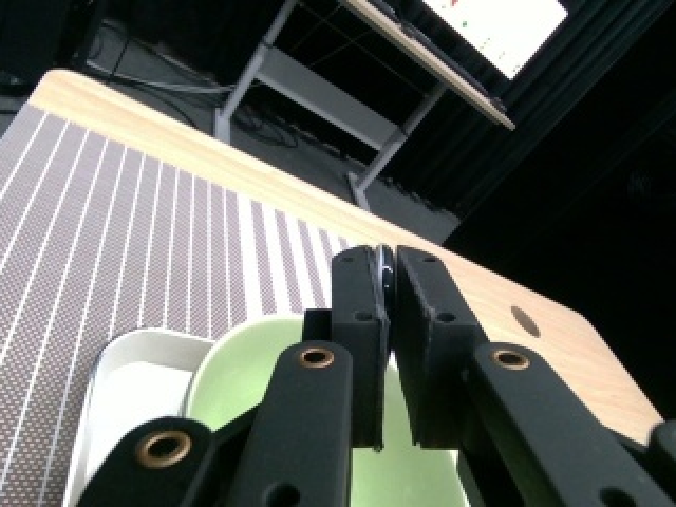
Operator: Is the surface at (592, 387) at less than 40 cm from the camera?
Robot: no
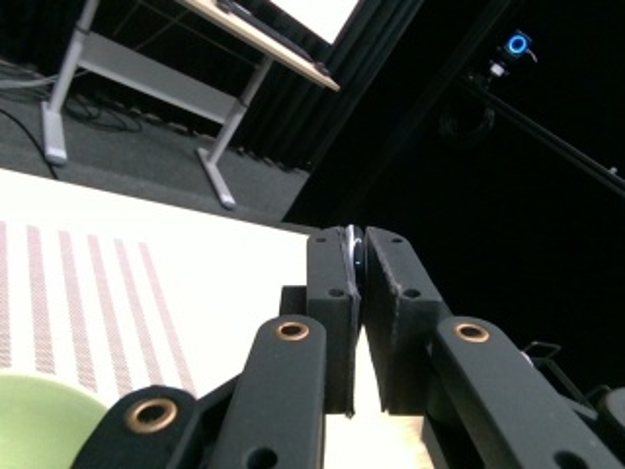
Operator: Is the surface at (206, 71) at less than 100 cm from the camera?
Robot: no
